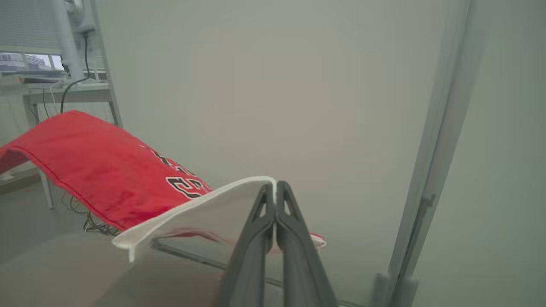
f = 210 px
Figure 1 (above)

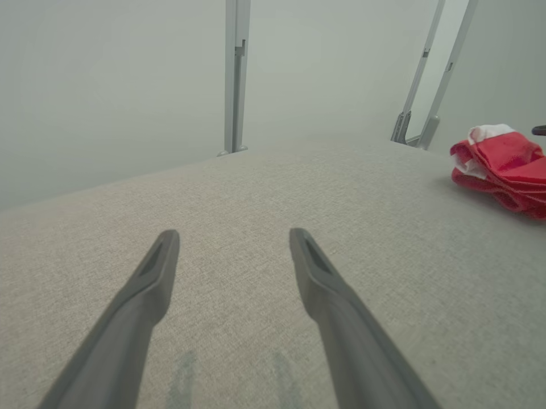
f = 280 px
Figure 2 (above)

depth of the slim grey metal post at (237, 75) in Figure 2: 69.7 cm
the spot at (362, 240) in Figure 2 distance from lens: 24.7 cm
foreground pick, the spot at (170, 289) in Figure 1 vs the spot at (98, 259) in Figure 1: the spot at (170, 289) in Figure 1
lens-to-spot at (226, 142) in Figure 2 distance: 76.7 cm
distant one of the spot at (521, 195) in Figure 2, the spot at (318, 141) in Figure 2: the spot at (318, 141) in Figure 2
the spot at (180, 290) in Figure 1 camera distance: 44.0 cm
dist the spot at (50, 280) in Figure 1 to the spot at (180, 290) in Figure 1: 30.4 cm
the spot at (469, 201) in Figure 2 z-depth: 35.2 cm
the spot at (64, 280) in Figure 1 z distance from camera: 45.0 cm
